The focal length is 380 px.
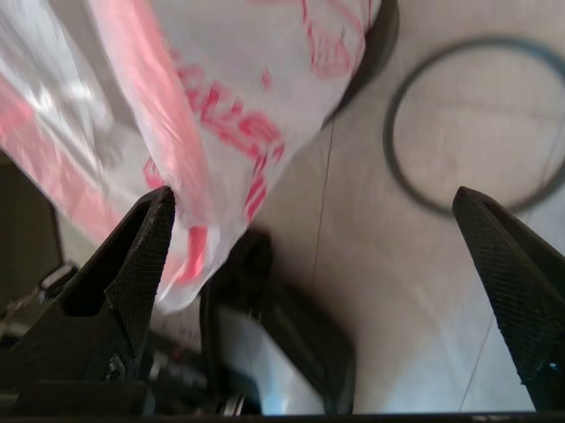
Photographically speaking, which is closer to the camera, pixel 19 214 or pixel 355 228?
pixel 355 228

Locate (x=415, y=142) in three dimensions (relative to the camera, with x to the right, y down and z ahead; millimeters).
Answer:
(196, -102, 555)

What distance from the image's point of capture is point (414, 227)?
0.597m

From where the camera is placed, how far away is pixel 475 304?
23.66 inches

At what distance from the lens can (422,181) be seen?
570 millimetres

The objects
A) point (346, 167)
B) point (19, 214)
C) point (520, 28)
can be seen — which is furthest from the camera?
point (19, 214)

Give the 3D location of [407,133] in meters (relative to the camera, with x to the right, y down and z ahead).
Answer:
(0.185, -0.115, 0.554)

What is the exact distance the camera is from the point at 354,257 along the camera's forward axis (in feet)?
2.144

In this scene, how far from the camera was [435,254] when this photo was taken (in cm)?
60.0

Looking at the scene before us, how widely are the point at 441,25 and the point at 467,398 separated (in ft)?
2.027

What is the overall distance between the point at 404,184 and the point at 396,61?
17.9 centimetres

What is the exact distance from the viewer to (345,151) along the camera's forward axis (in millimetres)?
593

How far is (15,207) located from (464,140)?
91.6 centimetres

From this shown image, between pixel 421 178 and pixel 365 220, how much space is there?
11.2cm

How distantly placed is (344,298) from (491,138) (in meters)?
0.362

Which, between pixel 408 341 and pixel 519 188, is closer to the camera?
pixel 519 188

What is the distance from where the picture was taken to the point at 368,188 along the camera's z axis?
0.602m

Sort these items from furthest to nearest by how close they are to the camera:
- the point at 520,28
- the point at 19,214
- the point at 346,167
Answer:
the point at 19,214
the point at 346,167
the point at 520,28

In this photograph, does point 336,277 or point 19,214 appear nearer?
point 336,277

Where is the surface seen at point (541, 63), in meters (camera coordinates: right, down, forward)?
(0.326, -0.186, 0.465)

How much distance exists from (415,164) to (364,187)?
8.5 cm

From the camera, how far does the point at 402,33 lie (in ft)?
1.699

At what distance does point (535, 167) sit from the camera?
0.506 metres
